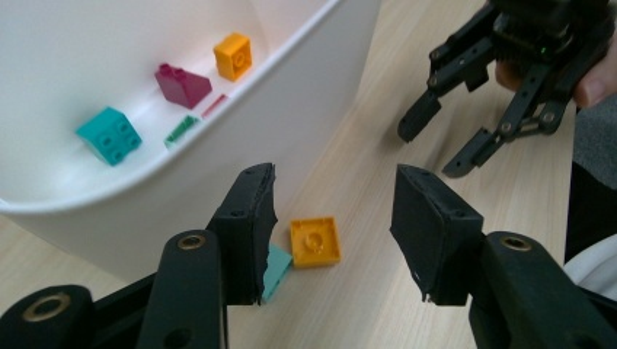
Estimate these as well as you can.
> Determine whether the orange square brick @ column 316, row 246 is wider than 70 millimetres. (yes/no)
no
> camera to the orange square brick @ column 316, row 246 distance pls
A rough figure will do. Don't use digits.
two hundred seventeen millimetres
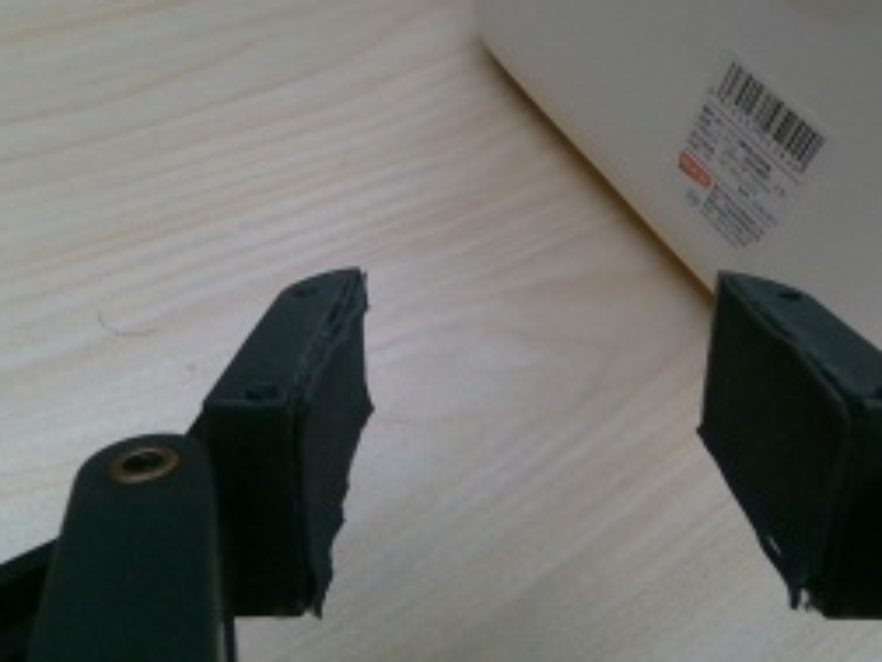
> Determine whether the white sticker is wider than 60 millimetres. (yes/no)
no
> camera to the barcode label @ column 747, row 92 distance pls
A rough figure will do. Don't use digits.
one hundred forty-seven millimetres
